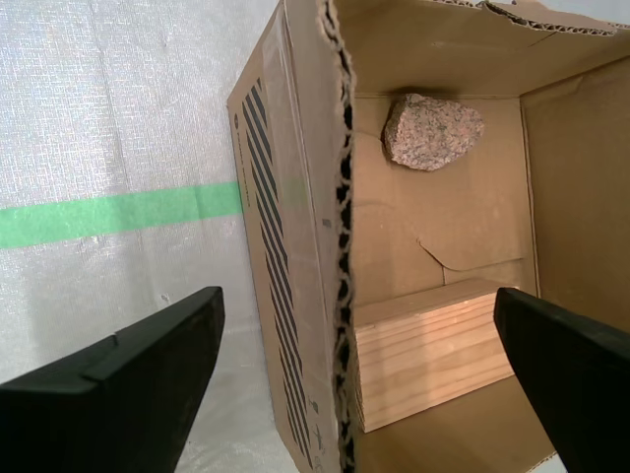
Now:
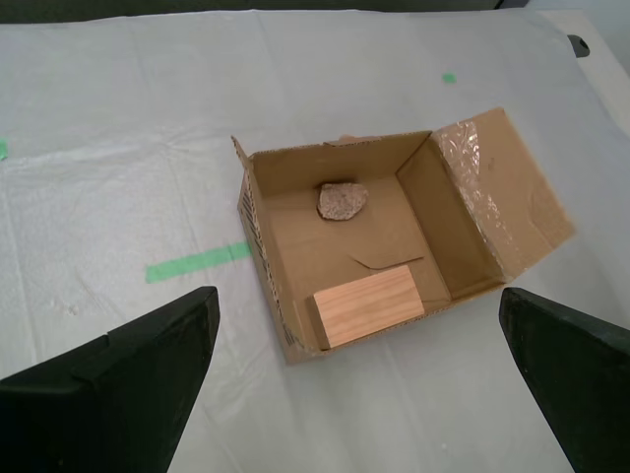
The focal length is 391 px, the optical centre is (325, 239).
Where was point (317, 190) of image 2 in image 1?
[390, 101]
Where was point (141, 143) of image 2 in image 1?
out of view
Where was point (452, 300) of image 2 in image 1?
hidden
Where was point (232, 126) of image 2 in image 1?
out of view
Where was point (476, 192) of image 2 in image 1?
out of view
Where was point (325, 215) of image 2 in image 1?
[397, 157]
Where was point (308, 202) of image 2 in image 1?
[370, 122]
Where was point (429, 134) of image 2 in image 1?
out of view
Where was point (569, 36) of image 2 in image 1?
out of view
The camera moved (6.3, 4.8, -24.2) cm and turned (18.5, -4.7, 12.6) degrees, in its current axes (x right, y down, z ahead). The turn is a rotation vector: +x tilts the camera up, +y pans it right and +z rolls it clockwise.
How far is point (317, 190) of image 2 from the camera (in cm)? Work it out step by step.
In image 1: (390, 101)
Lens distortion: small
Without the rotation = (390, 101) rotated by (-18.5, 4.7, -12.6) degrees = (401, 217)
Disparity in x = 401 - 317 = 84 px
Pixels from centre = 401 - 325 = 76 px
Depth = (focal length · move right - pixels from centre · move ahead) / disparity = (391 · 6.3 - 76 · (-24.2)) / 84 = (2463.3 - (-1839.2)) / 84 = 4302.5 / 84 = 51.2 cm
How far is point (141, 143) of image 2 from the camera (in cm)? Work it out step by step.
In image 1: out of view, so can't triangulate
Estimated depth ≈ 47.5 cm
